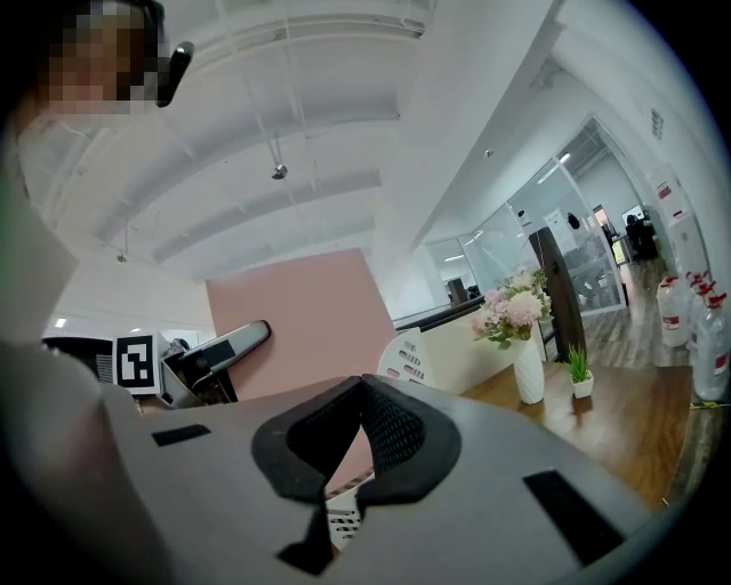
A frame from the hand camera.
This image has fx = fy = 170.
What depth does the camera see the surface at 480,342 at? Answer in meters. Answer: 0.560m from the camera.
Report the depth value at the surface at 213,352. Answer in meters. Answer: Approximately 0.135m.
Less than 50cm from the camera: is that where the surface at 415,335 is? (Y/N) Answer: Y
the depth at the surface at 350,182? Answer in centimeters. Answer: It's about 298.6cm away.
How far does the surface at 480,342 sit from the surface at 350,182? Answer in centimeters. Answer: Somewhere around 339.4cm.
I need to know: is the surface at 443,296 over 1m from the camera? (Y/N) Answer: Y
